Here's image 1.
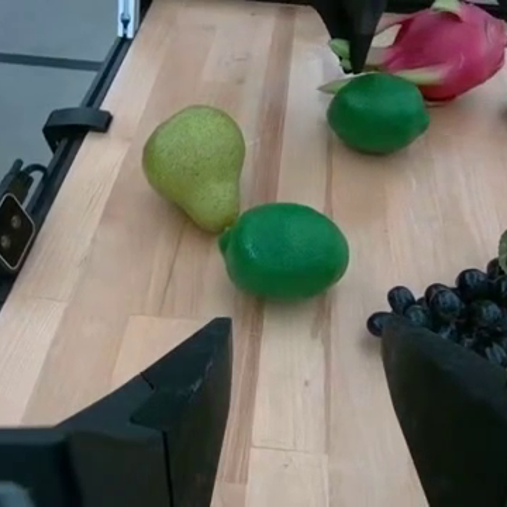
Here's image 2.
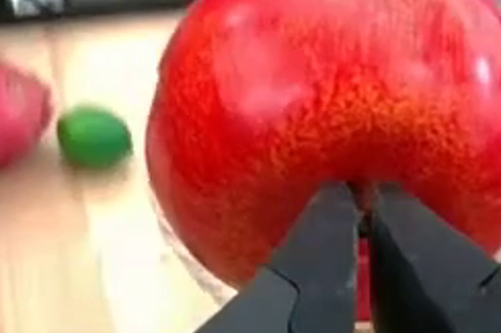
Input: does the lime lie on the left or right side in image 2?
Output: left
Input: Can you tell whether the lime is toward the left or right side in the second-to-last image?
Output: right
